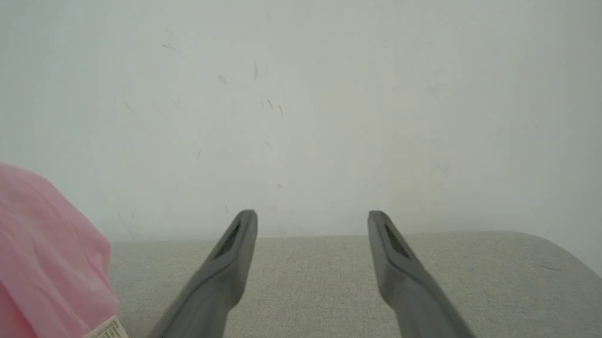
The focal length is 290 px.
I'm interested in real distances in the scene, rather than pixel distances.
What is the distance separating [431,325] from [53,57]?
797mm

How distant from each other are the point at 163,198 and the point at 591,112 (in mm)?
829

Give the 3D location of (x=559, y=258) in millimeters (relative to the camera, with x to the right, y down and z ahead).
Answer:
(346, 117, 351)

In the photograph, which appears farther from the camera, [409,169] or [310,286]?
[409,169]

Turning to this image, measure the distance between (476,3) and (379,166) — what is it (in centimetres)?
29.4

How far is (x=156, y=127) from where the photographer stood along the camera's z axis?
0.611 m

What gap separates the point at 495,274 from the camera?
325 millimetres

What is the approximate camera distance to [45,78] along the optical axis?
2.056ft

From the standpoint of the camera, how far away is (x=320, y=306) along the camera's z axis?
29.9cm

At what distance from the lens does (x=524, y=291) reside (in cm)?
29.5

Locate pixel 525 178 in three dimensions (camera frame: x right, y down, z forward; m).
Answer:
(0.411, 0.016, 0.506)

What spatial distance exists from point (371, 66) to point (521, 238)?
0.363 m

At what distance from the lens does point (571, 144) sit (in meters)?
0.478

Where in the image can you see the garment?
(14, 265)

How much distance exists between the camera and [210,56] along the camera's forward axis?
21.82 inches

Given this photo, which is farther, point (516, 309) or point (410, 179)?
point (410, 179)

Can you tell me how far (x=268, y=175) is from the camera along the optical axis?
23.46 inches

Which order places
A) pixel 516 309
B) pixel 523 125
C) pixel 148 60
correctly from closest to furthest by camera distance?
pixel 516 309 < pixel 523 125 < pixel 148 60
